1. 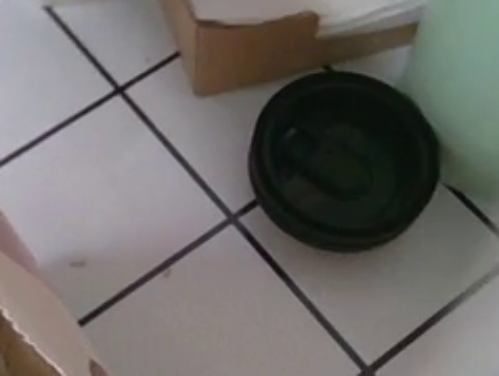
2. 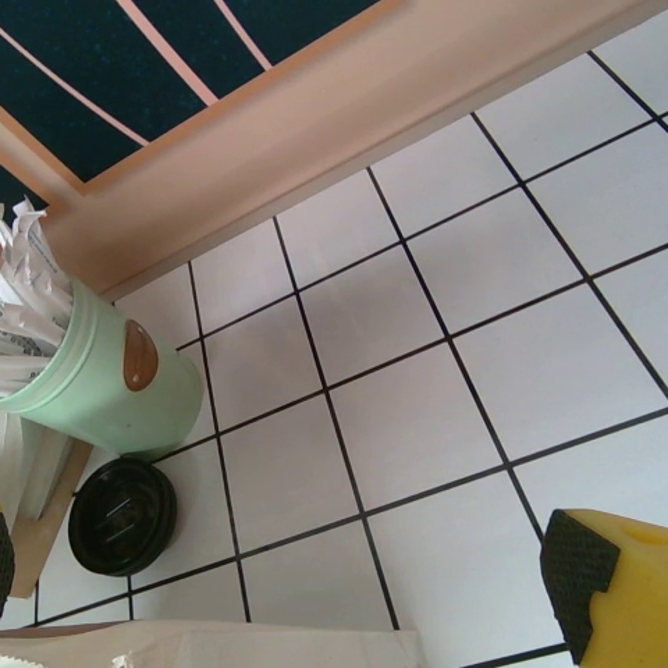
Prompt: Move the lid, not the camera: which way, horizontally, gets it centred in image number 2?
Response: right

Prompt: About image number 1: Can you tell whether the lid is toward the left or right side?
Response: right

